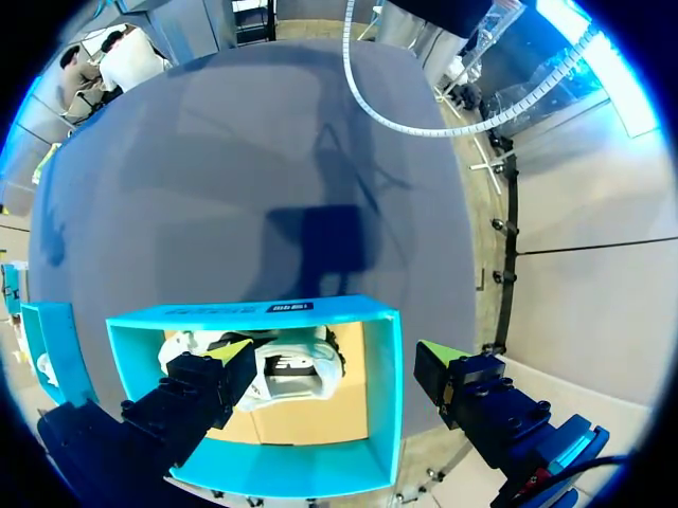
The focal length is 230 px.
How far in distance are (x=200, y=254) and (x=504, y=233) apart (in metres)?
1.720

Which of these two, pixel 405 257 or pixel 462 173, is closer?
pixel 405 257

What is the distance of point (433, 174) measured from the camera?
382 millimetres

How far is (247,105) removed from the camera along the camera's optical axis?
342mm

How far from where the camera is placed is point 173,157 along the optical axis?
1.045 ft

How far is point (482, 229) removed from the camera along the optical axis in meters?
1.271

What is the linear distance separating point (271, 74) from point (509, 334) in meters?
1.756

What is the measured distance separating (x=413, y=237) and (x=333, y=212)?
0.144m

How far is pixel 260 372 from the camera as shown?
22.1cm

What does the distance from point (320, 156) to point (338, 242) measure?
0.506 ft

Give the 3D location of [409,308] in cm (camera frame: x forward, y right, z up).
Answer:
(36.1, 12.3, -8.4)

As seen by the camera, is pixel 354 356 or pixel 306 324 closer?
pixel 306 324

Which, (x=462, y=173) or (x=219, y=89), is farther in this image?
(x=462, y=173)

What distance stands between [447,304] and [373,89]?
0.467 m

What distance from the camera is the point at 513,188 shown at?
50.18 inches

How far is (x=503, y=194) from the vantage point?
131.7 centimetres

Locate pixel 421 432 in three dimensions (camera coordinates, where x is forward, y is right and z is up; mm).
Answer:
(357, 184, -380)

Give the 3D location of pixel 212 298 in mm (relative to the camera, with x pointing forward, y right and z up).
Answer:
(321, -203, -65)

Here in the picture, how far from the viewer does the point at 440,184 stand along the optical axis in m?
0.382

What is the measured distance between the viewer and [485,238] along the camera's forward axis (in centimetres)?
127.0

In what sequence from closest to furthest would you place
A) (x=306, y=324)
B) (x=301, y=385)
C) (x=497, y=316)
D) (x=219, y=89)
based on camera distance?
(x=306, y=324), (x=301, y=385), (x=219, y=89), (x=497, y=316)

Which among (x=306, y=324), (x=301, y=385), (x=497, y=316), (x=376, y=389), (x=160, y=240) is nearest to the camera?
(x=306, y=324)

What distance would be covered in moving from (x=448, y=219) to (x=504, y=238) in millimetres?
1360
